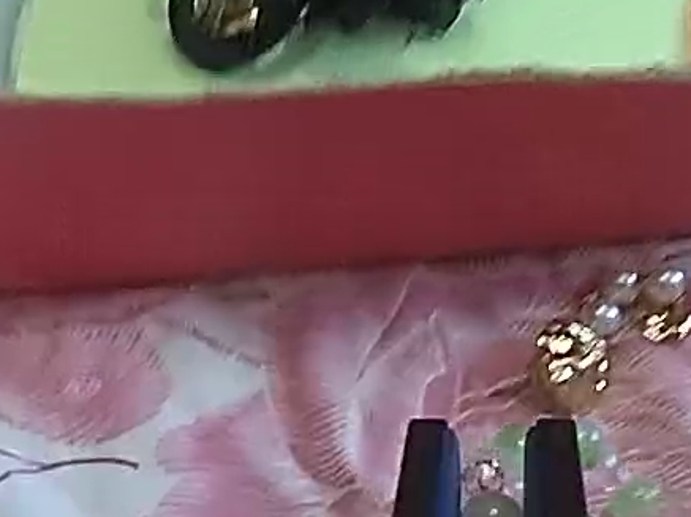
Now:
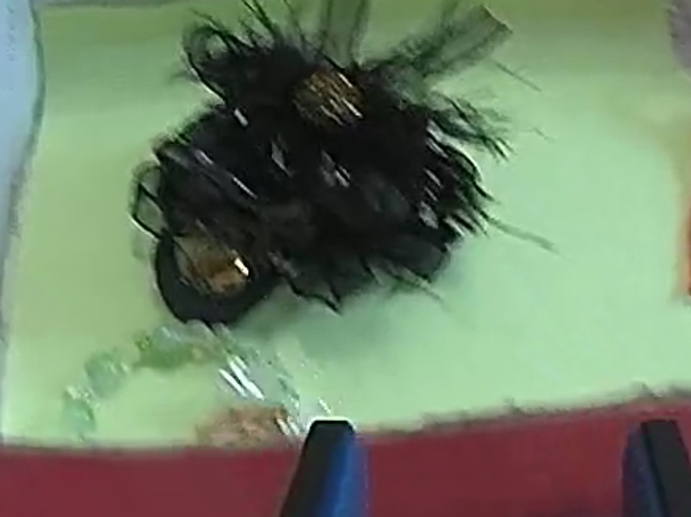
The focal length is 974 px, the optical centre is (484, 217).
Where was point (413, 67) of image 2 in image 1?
out of view
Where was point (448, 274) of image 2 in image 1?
[460, 30]
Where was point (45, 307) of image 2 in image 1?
[55, 55]
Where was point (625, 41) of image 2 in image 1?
out of view
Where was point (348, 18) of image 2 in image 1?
out of view
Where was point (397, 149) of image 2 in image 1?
out of view
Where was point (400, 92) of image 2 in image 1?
out of view
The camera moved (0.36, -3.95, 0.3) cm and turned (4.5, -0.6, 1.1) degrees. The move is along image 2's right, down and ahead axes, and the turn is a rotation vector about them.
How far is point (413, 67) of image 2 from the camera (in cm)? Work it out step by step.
Same point in image 1: out of view, so can't triangulate
Depth ≈ 22.4 cm
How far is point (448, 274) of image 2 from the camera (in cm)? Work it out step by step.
Same point in image 1: (460, 30)
Lens distortion: small
Without the rotation = (460, 30) rotated by (-4.5, 0.6, -1.1) degrees = (468, 109)
Disparity in y = 109 - 274 = -165 px
Pixels from centre = 109 - 217 = -108 px
Depth = (focal length × move down - pixels from centre × move ahead) / disparity = (974 × (-3.95) - (-108) × 0.3) / (-165) = (-3847.3 - (-32.4)) / (-165) = -3814.9 / (-165) = 23.1 cm
